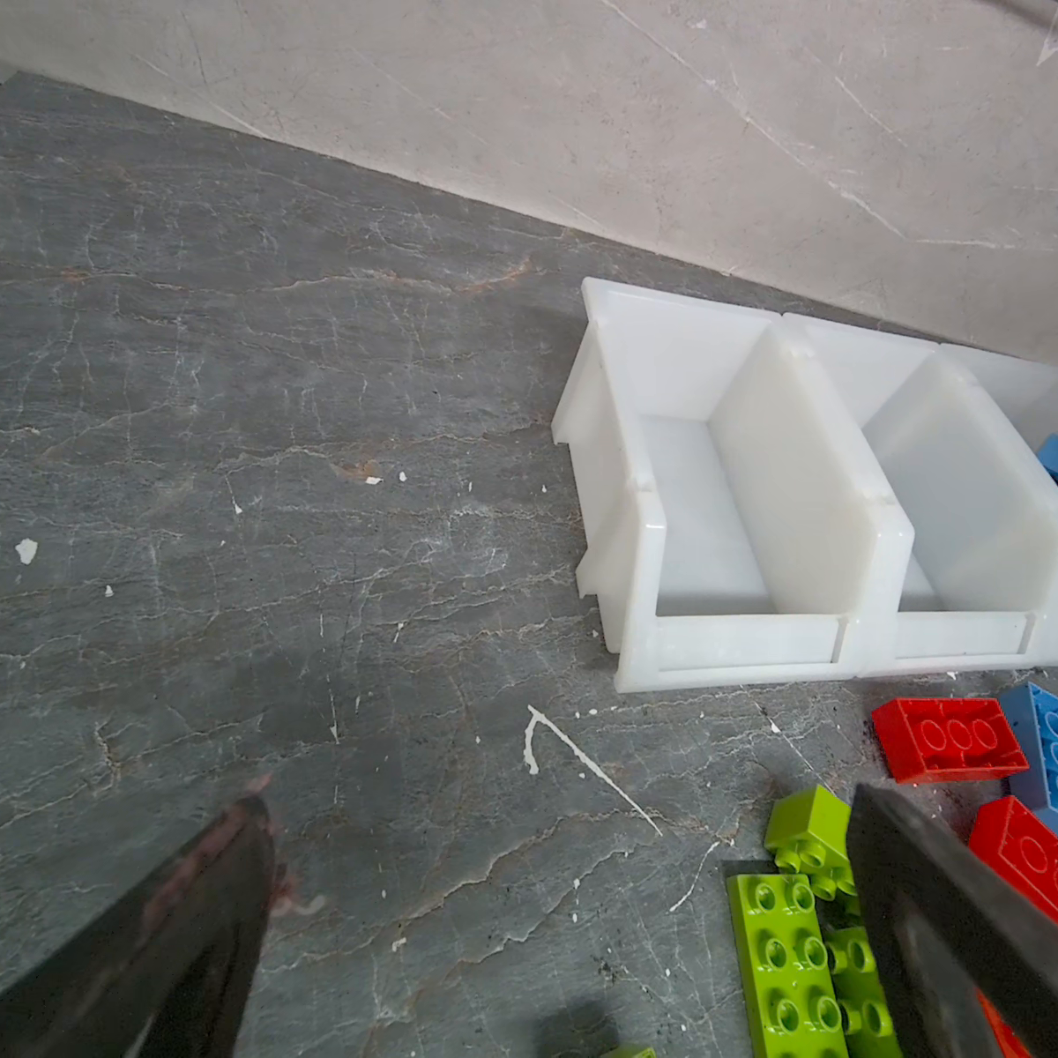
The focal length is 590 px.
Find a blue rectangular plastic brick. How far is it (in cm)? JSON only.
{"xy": [1055, 787], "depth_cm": 28.0}
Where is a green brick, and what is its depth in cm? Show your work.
Location: (791, 1004)
Endpoints: (741, 974), (828, 960)
Apparent size = sqrt((828 - 741)**2 + (974 - 960)**2) = 88 px
Physical size ~ 3.3 cm
Depth = focal length * physical size / apparent size = 590 * 3.3 / 88 = 22.1 cm
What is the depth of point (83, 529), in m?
0.235
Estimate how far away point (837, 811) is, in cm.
22.8
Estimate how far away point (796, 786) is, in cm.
26.4
